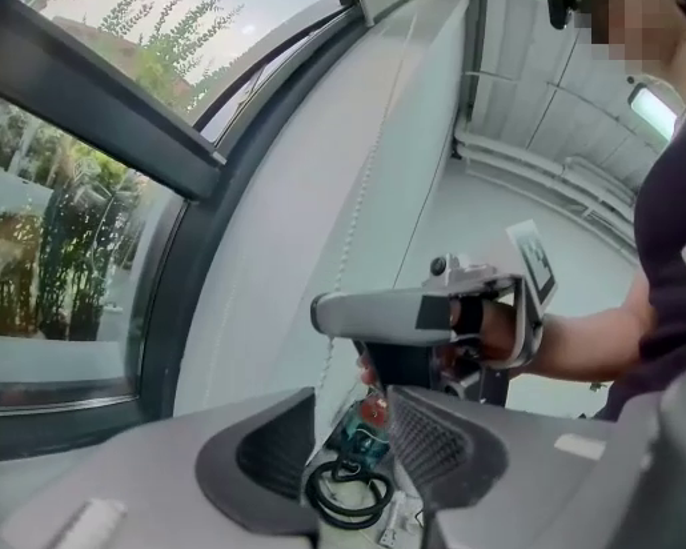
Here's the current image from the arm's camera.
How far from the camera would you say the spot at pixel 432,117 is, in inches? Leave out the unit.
22.4
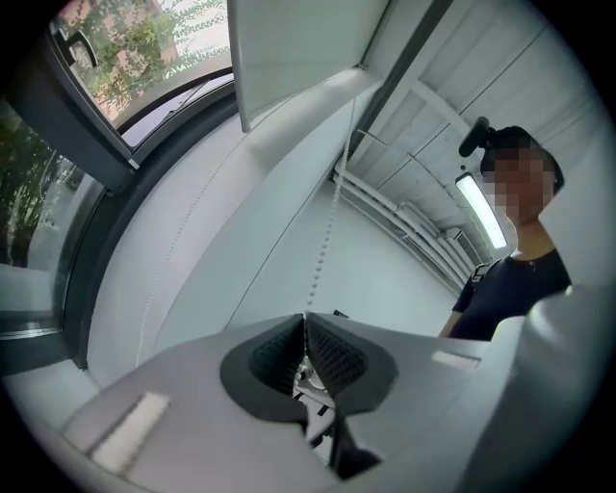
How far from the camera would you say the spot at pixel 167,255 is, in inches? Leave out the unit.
8.7
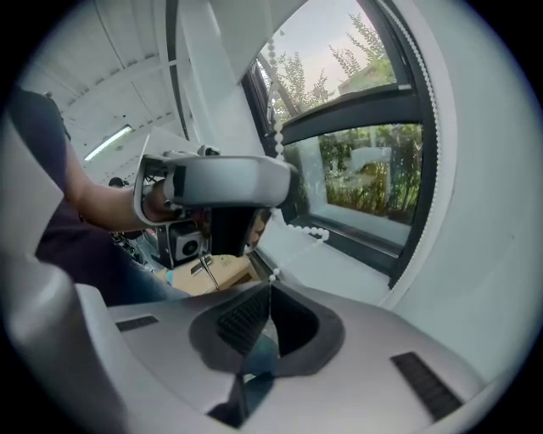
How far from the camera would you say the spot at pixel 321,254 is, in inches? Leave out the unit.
26.9
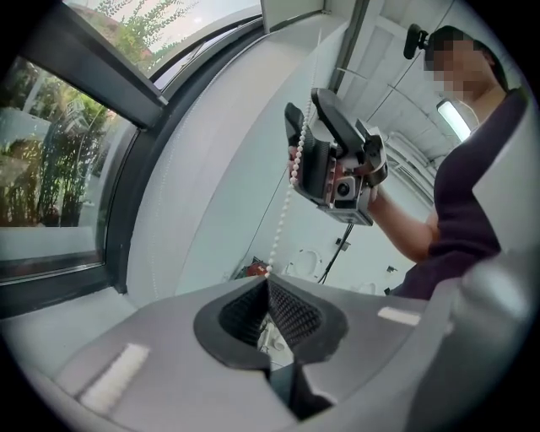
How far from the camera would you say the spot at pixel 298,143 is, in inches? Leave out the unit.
5.7
